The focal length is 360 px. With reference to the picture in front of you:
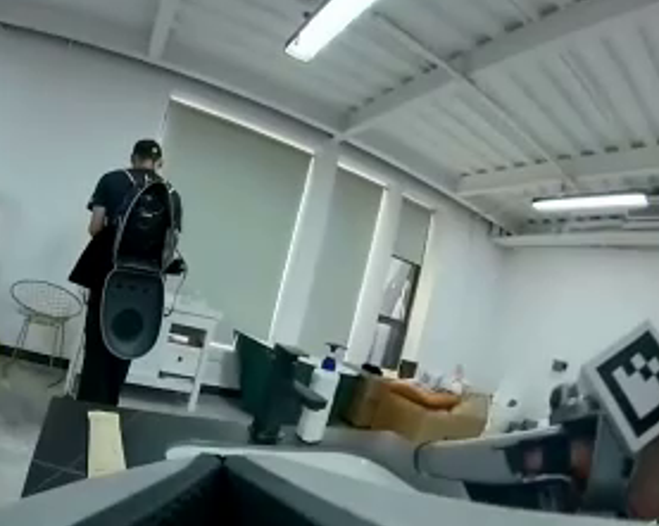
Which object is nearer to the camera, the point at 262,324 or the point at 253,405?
the point at 253,405

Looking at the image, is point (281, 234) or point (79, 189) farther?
point (281, 234)

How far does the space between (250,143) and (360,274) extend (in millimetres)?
1910

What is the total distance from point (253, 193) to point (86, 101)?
176.0 centimetres

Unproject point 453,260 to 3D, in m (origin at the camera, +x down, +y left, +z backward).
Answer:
(-0.038, -1.666, -4.973)

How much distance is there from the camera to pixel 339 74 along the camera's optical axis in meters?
2.983

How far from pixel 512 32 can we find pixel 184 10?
7.480 ft

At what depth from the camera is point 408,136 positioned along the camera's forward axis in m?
3.890

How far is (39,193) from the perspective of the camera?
2.187 metres

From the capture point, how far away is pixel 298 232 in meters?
3.717

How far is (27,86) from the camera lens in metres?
2.099

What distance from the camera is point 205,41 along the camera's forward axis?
2653 millimetres

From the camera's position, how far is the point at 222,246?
3.235 meters

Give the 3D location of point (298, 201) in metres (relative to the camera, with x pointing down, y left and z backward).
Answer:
(-0.650, 0.309, -3.768)

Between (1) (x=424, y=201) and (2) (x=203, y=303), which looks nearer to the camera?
(2) (x=203, y=303)

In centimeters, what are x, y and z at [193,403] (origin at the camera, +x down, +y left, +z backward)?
(108.1, 98.7, -246.4)

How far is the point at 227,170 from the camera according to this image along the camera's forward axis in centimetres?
327.4

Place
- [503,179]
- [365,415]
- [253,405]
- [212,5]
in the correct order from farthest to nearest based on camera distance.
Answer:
[503,179] → [365,415] → [253,405] → [212,5]

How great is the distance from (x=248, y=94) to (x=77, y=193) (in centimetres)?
176.5

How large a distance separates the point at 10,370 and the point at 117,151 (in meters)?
1.989

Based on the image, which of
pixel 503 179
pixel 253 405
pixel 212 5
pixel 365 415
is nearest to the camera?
pixel 212 5

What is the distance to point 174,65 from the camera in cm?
265.9

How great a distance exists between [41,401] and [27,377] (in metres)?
0.417
